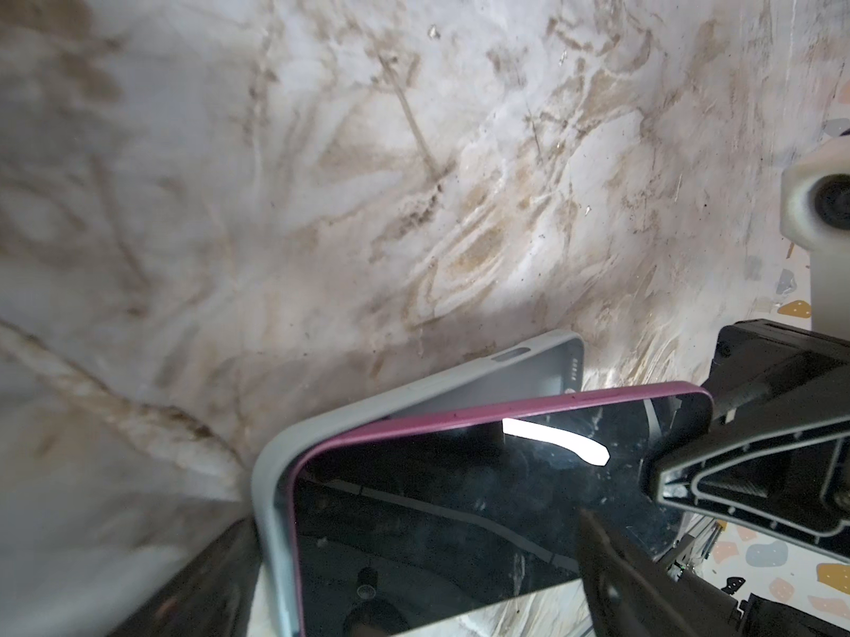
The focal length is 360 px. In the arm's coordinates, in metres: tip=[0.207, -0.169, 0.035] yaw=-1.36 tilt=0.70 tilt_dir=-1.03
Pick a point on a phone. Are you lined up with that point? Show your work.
Phone: at (436, 505)
Spot straight below the gripper: (389, 517)
Offset right in the image: about 0.015 m
Offset up in the image: about -0.001 m
Image right, in the arm's axes = (cos(yaw), sin(yaw)) = (cos(-1.36), sin(-1.36)) = (0.209, -0.978)
Image up, in the arm's axes = (-sin(yaw), cos(yaw)) = (0.978, 0.209)
Move = offset right * image right + offset up * image up = 0.015 * (0.209, -0.978) + (-0.001) * (0.978, 0.209) = (0.002, -0.015) m
Goal = tip + move = (0.207, -0.169) + (0.002, -0.015) = (0.209, -0.184) m
Length of the move = sqrt(0.002^2 + (-0.015)^2) = 0.015 m
Lined up (within 0.02 m)? 0.015 < 0.02, so yes
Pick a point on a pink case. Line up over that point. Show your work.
Pink case: at (383, 430)
Spot straight below the gripper: (389, 517)
Offset right in the image: about 0.000 m
Offset up in the image: about 0.027 m
Image right, in the arm's axes = (cos(yaw), sin(yaw)) = (cos(-1.36), sin(-1.36)) = (0.209, -0.978)
Image up, in the arm's axes = (-sin(yaw), cos(yaw)) = (0.978, 0.209)
Move = offset right * image right + offset up * image up = 0.000 * (0.209, -0.978) + 0.027 * (0.978, 0.209) = (0.026, 0.006) m
Goal = tip + move = (0.207, -0.169) + (0.026, 0.006) = (0.233, -0.163) m
Length of the move = sqrt(0.026^2 + 0.006^2) = 0.027 m
Lined up before moving (within 0.02 m)? 0.027 >= 0.02, so no
